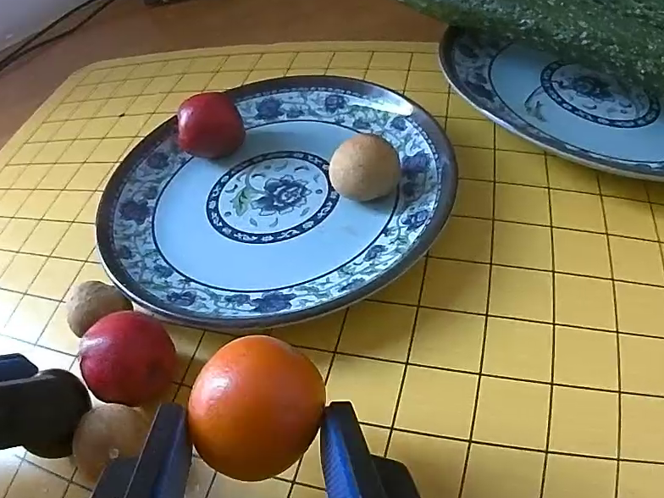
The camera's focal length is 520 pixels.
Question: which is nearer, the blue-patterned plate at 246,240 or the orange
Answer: the orange

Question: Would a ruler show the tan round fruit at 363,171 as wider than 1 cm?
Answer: yes

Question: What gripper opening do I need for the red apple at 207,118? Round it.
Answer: 3 cm

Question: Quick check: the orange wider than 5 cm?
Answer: no

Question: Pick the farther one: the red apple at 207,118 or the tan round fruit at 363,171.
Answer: the red apple

